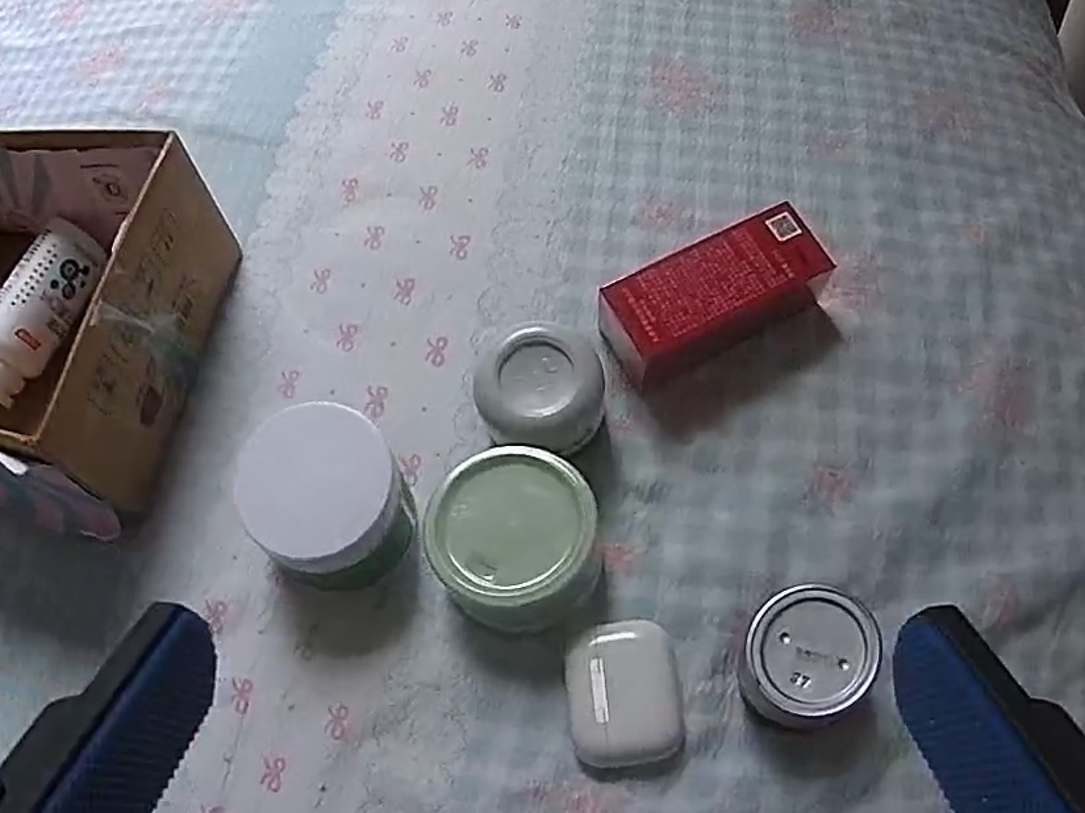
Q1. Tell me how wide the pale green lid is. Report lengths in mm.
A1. 67mm.

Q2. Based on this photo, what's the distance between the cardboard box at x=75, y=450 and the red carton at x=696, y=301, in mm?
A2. 274mm.

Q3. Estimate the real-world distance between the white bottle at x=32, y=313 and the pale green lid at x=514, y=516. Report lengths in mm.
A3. 287mm.

